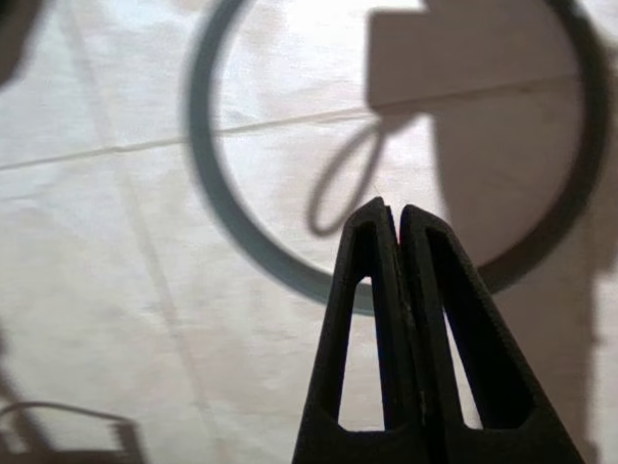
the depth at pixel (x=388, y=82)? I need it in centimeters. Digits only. 40.1
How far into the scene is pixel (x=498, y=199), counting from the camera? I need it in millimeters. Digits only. 420
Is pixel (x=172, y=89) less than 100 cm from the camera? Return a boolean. true
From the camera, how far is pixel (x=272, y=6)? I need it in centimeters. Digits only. 39.4
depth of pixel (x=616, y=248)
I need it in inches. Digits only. 16.5
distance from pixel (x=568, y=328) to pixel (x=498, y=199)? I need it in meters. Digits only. 0.111
